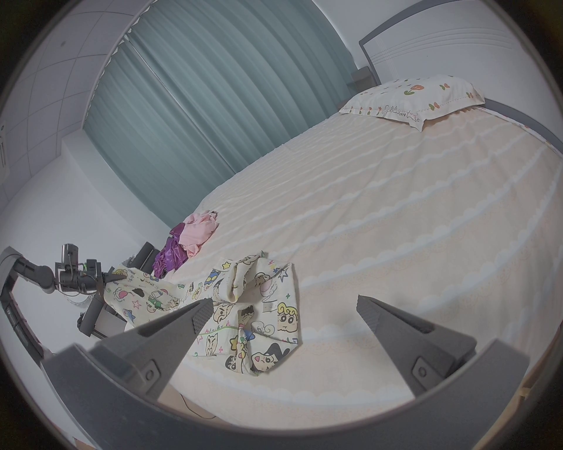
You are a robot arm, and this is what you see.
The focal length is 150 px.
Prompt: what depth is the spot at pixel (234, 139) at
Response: Roughly 1.415 m.

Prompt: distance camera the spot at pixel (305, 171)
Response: Roughly 0.496 m.

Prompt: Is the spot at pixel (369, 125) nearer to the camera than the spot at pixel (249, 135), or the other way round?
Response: The spot at pixel (369, 125).

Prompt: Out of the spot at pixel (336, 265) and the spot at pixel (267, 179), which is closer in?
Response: The spot at pixel (336, 265).

